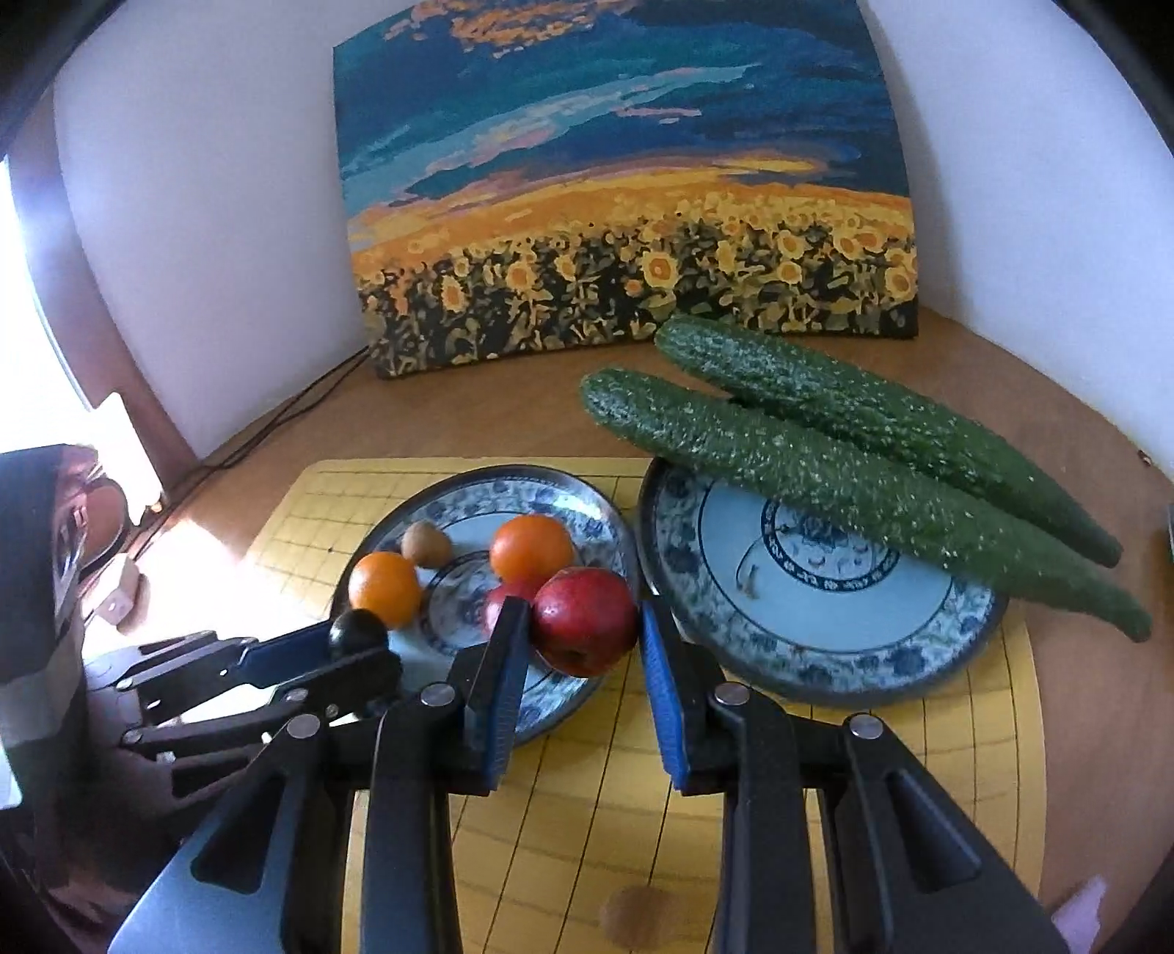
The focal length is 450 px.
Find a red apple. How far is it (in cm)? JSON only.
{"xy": [585, 621], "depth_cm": 11.0}
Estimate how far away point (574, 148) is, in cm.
27.3
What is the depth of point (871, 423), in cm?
16.4
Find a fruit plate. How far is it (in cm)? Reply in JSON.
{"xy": [580, 514], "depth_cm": 21.0}
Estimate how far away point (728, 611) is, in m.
0.163
